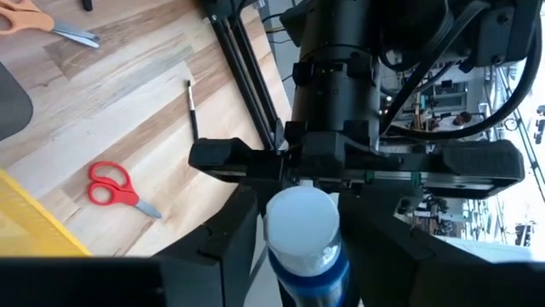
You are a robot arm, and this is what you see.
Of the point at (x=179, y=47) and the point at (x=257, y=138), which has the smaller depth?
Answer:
The point at (x=179, y=47)
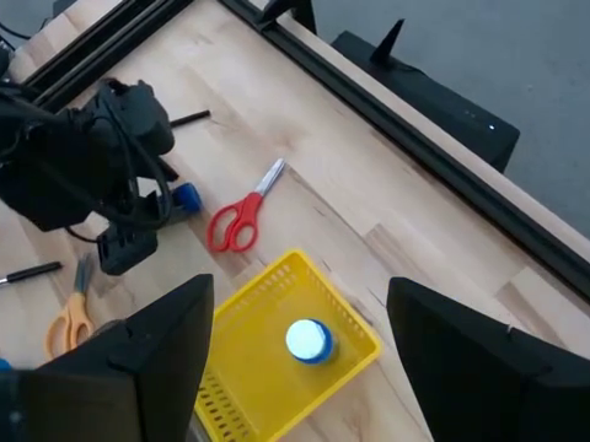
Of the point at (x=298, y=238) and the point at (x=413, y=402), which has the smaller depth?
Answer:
The point at (x=413, y=402)
